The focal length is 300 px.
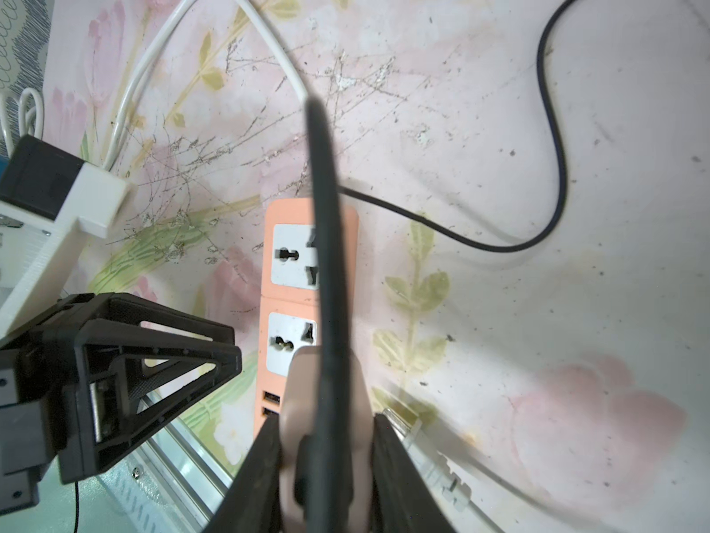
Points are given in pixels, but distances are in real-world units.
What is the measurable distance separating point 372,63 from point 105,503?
46.5cm

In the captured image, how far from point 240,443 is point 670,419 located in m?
0.246

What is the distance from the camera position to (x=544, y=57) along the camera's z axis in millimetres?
149

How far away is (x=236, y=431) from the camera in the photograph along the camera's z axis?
0.229 m

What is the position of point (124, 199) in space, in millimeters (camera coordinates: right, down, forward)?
(-119, -32, 141)

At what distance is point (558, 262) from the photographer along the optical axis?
5.90 inches

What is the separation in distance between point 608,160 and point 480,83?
6.6cm

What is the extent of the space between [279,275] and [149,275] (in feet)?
0.603

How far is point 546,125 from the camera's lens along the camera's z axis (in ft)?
0.492

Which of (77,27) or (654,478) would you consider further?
(77,27)

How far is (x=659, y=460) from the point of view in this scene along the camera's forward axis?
5.46 inches

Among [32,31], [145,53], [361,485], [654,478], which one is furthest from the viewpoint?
[32,31]

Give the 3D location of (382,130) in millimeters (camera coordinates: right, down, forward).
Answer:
(15, -76, 180)

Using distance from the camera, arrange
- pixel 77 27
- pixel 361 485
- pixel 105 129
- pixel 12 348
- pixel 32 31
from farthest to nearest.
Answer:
pixel 32 31 → pixel 77 27 → pixel 105 129 → pixel 12 348 → pixel 361 485

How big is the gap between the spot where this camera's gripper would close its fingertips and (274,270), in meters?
0.100

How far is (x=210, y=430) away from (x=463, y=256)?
23.6 cm

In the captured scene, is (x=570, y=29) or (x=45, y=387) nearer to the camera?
(x=45, y=387)

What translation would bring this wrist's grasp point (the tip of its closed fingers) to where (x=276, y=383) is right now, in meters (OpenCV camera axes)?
(-0.038, 0.017, 0.081)

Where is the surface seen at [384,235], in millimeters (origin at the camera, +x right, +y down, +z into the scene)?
(17, -18, 181)

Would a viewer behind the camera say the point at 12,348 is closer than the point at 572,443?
Yes

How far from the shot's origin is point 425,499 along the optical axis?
61 mm

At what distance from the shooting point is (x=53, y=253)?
0.407 ft

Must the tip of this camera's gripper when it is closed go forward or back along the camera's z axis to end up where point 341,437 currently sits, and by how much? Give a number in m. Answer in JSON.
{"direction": "back", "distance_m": 0.017}

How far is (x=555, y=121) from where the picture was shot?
149 mm

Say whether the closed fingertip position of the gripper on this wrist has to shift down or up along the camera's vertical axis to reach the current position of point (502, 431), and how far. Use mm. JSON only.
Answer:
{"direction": "down", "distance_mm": 28}

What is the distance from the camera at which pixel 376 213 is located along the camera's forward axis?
0.598 feet
